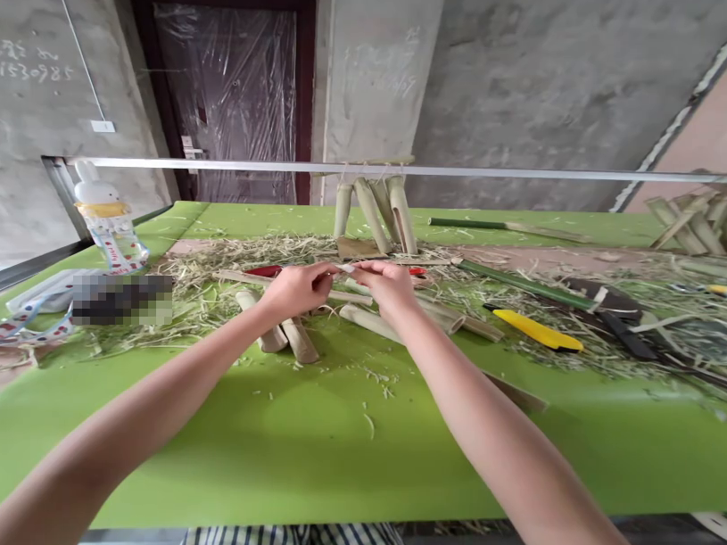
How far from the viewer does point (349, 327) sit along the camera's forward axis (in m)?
0.424

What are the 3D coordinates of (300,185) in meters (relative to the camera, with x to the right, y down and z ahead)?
(-0.441, -0.812, 1.916)

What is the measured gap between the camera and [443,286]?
1.992 ft

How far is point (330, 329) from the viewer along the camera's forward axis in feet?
1.359

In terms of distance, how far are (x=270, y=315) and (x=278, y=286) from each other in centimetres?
4.4

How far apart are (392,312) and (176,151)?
2191 millimetres

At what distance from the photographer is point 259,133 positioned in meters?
1.790

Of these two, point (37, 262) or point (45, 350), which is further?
point (37, 262)

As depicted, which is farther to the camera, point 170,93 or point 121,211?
point 170,93

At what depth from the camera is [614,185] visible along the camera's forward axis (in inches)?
119.20

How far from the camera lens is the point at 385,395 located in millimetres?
315

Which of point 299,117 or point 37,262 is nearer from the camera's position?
point 37,262

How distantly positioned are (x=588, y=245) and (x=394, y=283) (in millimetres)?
960

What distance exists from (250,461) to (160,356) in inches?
7.38

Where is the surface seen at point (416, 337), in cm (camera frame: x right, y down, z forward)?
(5.4, 9.2, 32.2)

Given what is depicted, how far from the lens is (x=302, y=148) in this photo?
184.6 cm

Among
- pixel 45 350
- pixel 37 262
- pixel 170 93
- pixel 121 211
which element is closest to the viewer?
pixel 45 350

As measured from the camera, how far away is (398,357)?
0.376m

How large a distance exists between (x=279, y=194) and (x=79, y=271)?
1.803m

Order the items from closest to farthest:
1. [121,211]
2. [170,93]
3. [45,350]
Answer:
1. [45,350]
2. [121,211]
3. [170,93]

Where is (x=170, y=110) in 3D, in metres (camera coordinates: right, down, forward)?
(-1.163, -1.309, 1.520)

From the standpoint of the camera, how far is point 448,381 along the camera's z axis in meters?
0.301

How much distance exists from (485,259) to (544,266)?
5.19 inches
